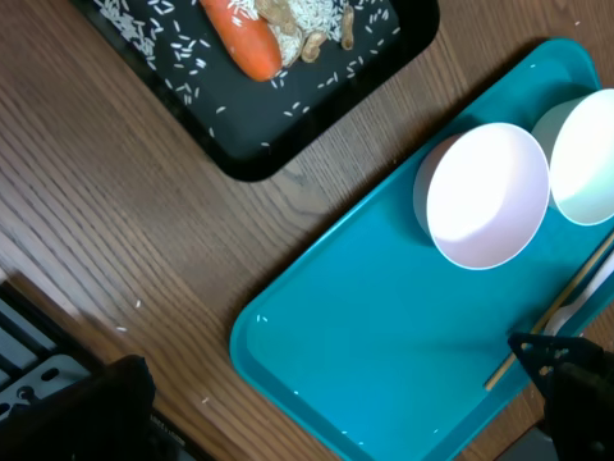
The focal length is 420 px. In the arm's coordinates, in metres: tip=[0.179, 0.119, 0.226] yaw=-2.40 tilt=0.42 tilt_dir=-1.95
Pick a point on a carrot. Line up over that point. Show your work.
Carrot: at (251, 44)
Going straight down, the gripper lands at: (229, 193)
Error right in the picture ~ 0.016 m
Error up in the picture ~ 0.099 m
Picture right, in the arm's axes = (cos(yaw), sin(yaw)) = (cos(-2.40), sin(-2.40)) = (-0.737, -0.675)
Picture up, in the arm's axes = (-sin(yaw), cos(yaw)) = (0.675, -0.737)
Move = error right * picture right + error up * picture up = 0.016 * (-0.737, -0.675) + 0.099 * (0.675, -0.737) = (0.055, -0.084) m
New position = tip + move = (0.179, 0.119) + (0.055, -0.084) = (0.234, 0.035) m
Length of the move = sqrt(0.055**2 + (-0.084)**2) = 0.100 m
Lined up to begin with (within 0.02 m)? 0.100 >= 0.02, so no
